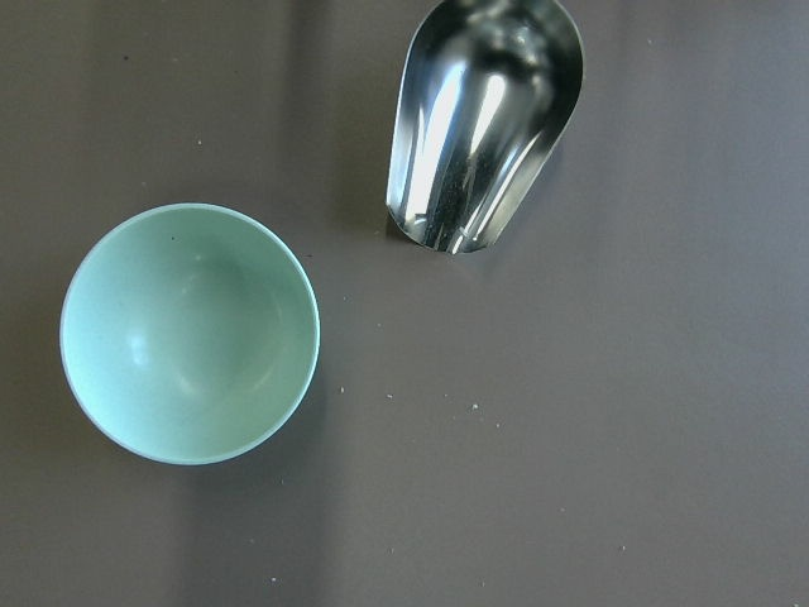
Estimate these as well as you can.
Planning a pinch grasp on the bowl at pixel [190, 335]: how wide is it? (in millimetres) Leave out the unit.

133

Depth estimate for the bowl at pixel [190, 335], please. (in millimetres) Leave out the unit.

353

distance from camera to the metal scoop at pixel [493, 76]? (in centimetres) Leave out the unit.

33.4

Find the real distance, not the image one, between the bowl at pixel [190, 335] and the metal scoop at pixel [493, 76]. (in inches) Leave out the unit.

9.2

